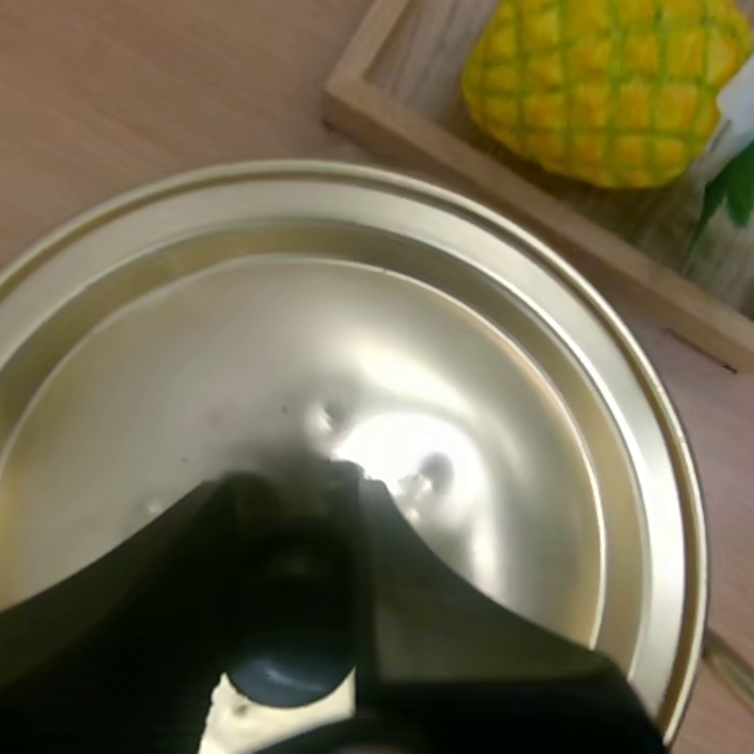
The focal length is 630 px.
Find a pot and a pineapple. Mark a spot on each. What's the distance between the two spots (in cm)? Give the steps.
Pot: at (264, 317), depth ≈ 13.5 cm
Pineapple: at (594, 75), depth ≈ 14.1 cm
Difference in the image plane ≈ 9.2 cm
Depth difference = 14.1 − 13.5 = 0.6 cm
Straight-line distance = √(difference in the image plane² + depth difference²) = √(9.2² + 0.6²) = 9.2 cm
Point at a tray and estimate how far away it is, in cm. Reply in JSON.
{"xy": [393, 86], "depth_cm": 19.1}
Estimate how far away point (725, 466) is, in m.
0.21
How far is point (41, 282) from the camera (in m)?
0.12
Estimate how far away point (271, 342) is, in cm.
13.6
